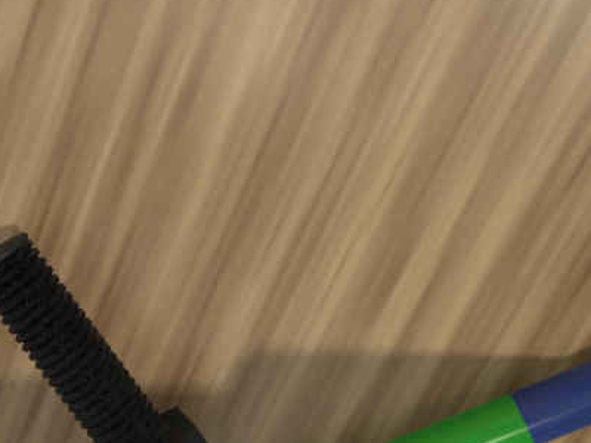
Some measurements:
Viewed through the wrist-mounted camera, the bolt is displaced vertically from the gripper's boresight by 0.4cm up.
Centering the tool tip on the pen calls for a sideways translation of 3.3cm right.
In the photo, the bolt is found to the left of the gripper.
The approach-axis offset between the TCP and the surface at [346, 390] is 1.1cm.
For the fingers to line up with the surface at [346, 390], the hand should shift 1.1cm right.
